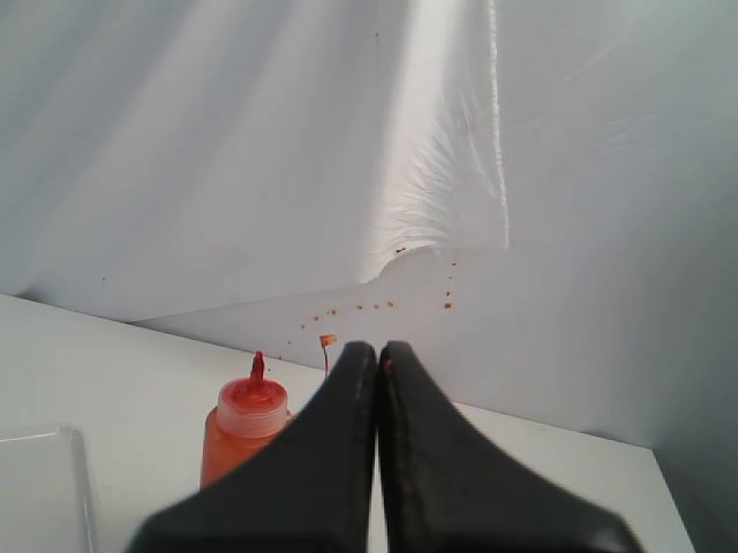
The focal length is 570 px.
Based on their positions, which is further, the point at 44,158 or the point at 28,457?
the point at 44,158

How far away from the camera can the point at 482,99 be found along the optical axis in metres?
0.679

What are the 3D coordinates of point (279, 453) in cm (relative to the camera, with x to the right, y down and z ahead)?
(-1.1, 2.6, 7.4)

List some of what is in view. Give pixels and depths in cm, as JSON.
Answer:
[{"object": "bottle", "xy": [240, 432], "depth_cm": 42.7}]

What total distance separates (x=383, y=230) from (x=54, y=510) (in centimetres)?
44.4

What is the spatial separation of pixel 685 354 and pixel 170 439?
2.068 ft

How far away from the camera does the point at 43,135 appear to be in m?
0.830

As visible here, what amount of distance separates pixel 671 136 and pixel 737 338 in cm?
26.3

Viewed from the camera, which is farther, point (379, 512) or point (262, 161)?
point (262, 161)

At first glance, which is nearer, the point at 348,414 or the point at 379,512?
the point at 348,414

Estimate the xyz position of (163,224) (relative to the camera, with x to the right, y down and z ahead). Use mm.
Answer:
(-296, -43, 825)

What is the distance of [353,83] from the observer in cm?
68.9

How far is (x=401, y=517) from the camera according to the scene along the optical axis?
0.215 ft

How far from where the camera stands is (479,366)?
79.2cm

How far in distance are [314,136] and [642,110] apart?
0.387m

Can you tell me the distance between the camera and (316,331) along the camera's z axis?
82.7 centimetres

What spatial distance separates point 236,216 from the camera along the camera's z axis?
0.794m

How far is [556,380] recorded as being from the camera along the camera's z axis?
0.771 m
